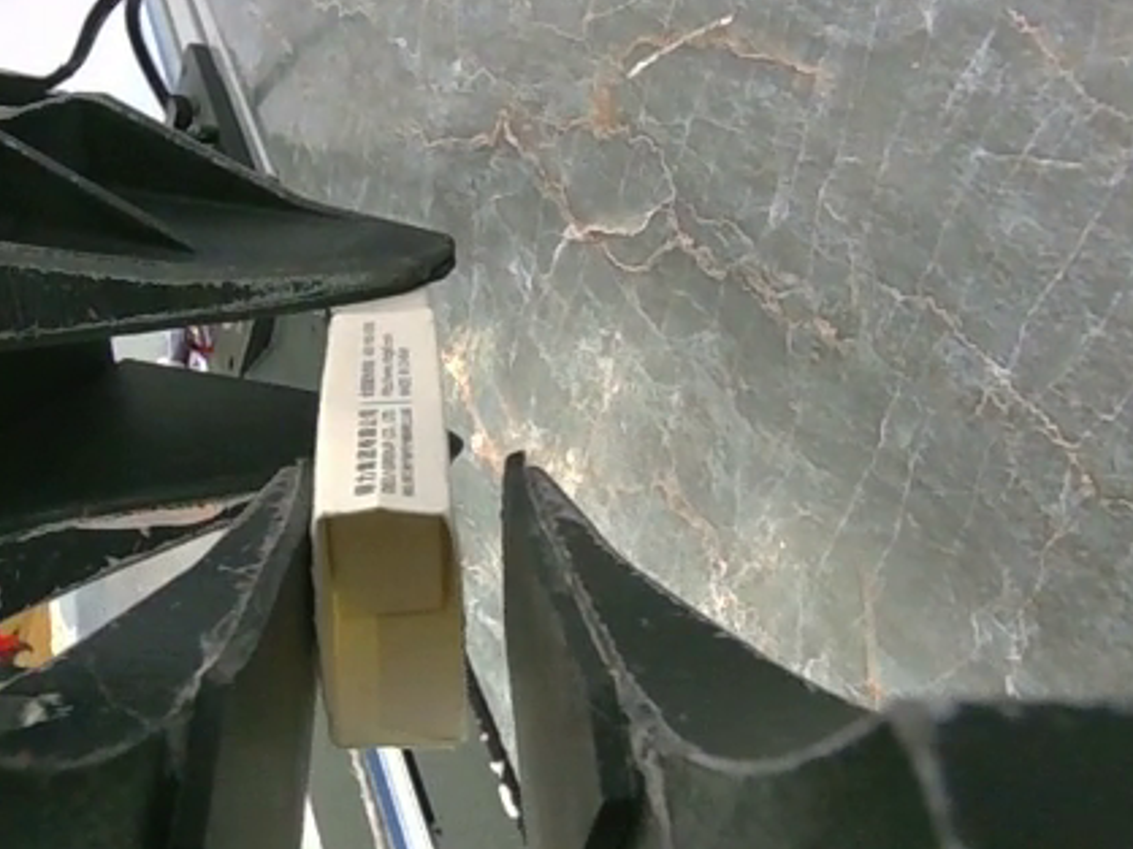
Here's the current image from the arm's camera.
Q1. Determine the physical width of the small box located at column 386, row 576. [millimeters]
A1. about 14 millimeters

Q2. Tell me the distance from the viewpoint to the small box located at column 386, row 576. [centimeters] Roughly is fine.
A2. about 12 centimeters

